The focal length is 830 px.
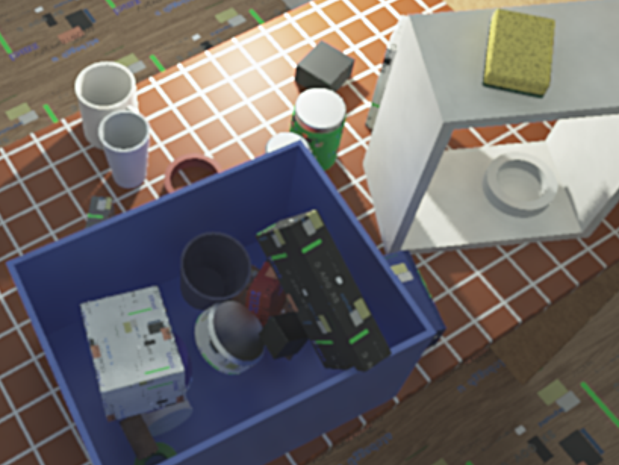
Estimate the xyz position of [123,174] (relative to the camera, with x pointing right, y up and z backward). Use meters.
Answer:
(-0.279, 0.087, -1.219)

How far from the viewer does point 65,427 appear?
3.486ft

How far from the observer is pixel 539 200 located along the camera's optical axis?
1282 millimetres

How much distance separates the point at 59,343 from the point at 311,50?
2.070ft

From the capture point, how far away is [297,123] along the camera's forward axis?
1.23m

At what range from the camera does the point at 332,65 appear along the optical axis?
137.0 cm

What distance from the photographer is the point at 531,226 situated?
128.6cm

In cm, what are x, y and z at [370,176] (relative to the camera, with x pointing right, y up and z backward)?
(9.1, 8.6, -129.6)

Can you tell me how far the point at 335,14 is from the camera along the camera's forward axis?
1.49 metres

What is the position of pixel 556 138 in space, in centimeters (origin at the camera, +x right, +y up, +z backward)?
(37.5, 14.5, -133.7)

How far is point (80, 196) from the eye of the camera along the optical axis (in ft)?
4.07

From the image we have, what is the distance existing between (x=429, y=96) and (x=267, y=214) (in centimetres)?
29.6

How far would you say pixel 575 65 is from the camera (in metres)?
1.04

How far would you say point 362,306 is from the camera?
912 millimetres
